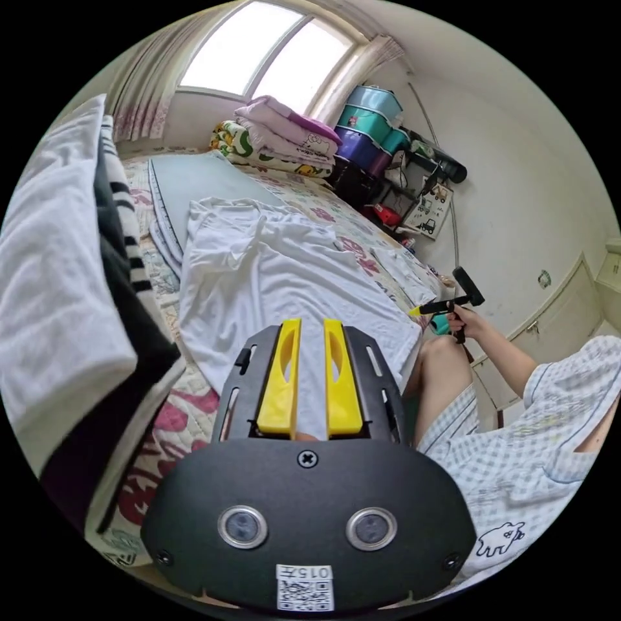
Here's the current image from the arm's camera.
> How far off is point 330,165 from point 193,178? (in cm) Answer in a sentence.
In the real scene, point 193,178 and point 330,165 are separated by 149.0 cm, point to point.
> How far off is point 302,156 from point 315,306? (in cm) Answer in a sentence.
In the real scene, point 315,306 and point 302,156 are separated by 165.4 cm, point to point.
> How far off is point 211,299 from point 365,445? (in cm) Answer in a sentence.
In the real scene, point 365,445 and point 211,299 are separated by 37.0 cm, point to point.
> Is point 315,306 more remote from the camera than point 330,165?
No
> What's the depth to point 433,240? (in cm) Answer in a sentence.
Seen from the camera, point 433,240 lies at a depth of 227.2 cm.
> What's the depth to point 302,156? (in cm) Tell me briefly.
Judging by eye, point 302,156 is 127.8 cm from the camera.
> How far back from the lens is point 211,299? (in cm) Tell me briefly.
The camera is separated from point 211,299 by 33.5 cm.
